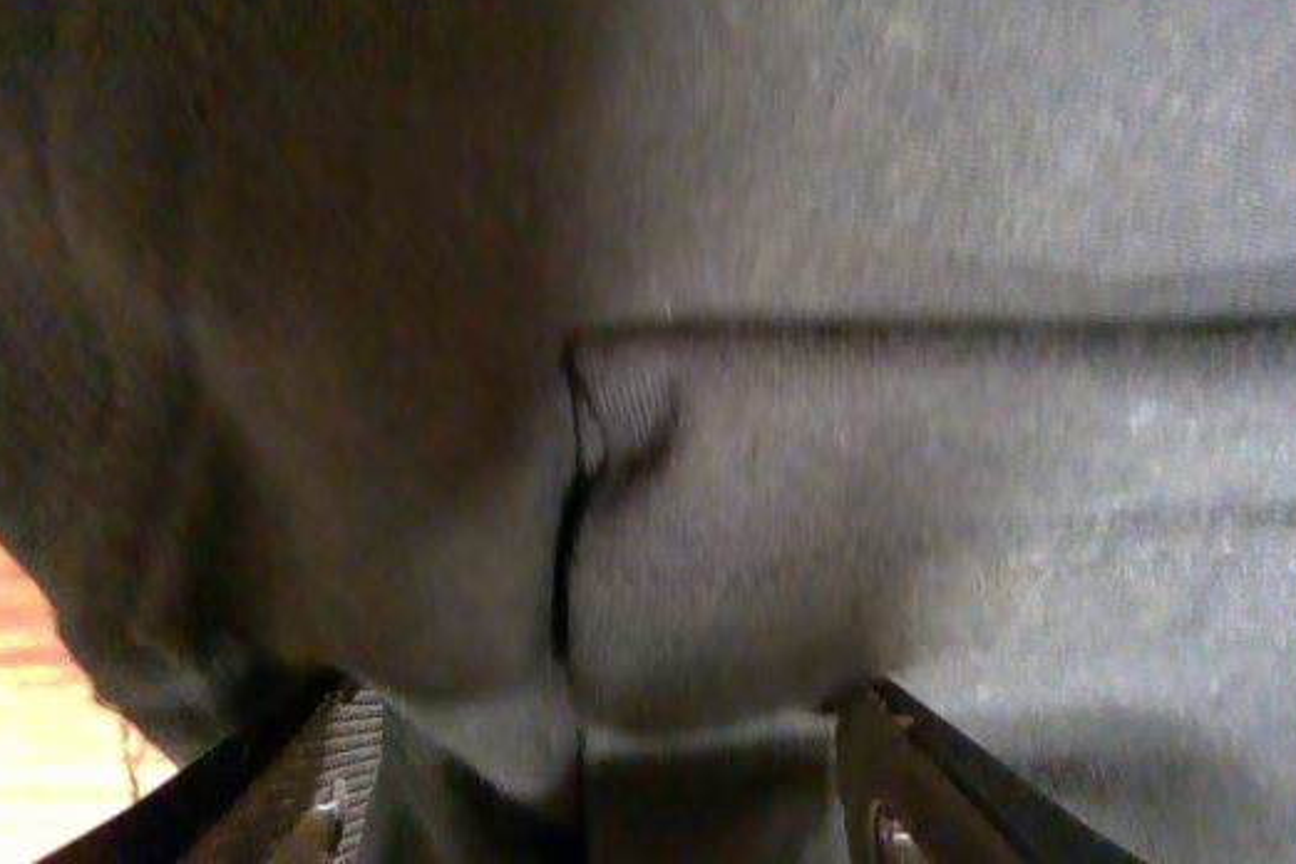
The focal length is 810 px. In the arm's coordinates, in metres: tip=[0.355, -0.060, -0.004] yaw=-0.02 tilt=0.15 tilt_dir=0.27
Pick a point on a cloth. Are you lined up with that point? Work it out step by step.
Cloth: at (952, 229)
Going straight down, the gripper lands at: (608, 705)
Offset right in the picture ≈ 0.035 m
Offset up in the picture ≈ 0.055 m
Picture right, in the arm's axes = (cos(yaw), sin(yaw)) = (cos(-0.02), sin(-0.02)) = (1.000, -0.020)
Picture up, in the arm's axes = (-sin(yaw), cos(yaw)) = (0.020, 1.000)
Move = offset right × picture right + offset up × picture up = 0.035 × (1.000, -0.020) + 0.055 × (0.020, 1.000) = (0.036, 0.054) m
New position = tip + move = (0.355, -0.060) + (0.036, 0.054) = (0.391, -0.006) m
Length of the move = √(0.036² + 0.054²) = 0.065 m
Lined up (within 0.02 m)? 0.065 ≥ 0.02, so no
